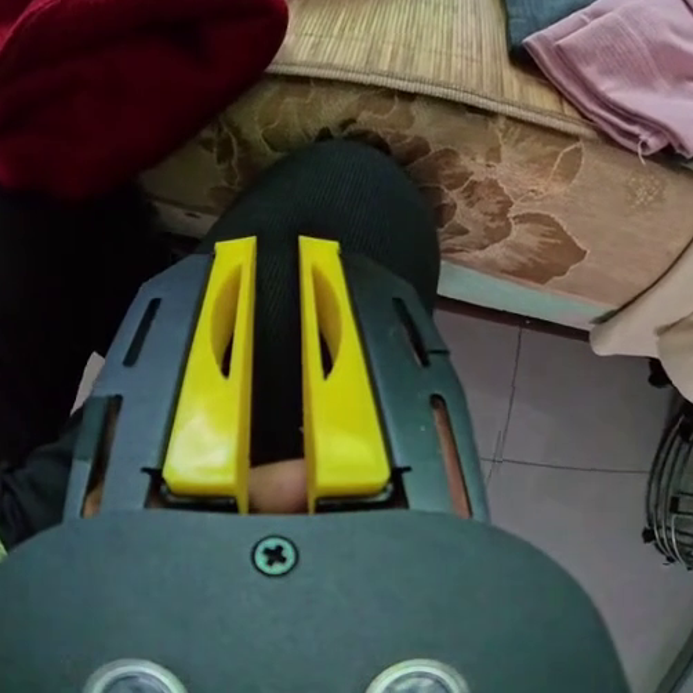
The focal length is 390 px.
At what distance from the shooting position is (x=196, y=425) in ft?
0.228

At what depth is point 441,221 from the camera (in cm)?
34.9

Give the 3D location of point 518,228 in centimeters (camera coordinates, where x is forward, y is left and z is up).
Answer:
(33.5, -16.5, 10.3)

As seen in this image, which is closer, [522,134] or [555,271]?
[522,134]

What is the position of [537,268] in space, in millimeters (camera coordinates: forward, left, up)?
(376, -202, 73)

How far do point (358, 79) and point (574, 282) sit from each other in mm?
305

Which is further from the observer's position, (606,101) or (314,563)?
(606,101)

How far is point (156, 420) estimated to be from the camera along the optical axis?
0.225 ft

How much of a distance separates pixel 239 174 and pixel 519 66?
0.284m

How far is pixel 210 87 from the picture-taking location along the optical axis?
0.218 meters

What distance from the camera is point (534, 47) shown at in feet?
0.809

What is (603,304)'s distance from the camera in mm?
402

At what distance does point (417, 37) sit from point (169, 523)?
0.370 metres

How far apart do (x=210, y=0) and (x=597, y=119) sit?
0.310 m

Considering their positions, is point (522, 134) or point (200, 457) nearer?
point (200, 457)

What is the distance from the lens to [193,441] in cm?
6.8

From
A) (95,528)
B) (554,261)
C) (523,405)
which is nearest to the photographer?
(95,528)

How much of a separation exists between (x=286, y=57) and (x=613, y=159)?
29.1 cm

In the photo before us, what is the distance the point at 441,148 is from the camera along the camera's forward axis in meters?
0.288

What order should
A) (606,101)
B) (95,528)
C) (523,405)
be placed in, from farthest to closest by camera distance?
(523,405) > (606,101) > (95,528)

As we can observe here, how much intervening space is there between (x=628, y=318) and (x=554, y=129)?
0.250 meters

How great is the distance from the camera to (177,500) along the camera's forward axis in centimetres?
6.4

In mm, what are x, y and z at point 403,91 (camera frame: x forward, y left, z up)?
(262, -53, 198)
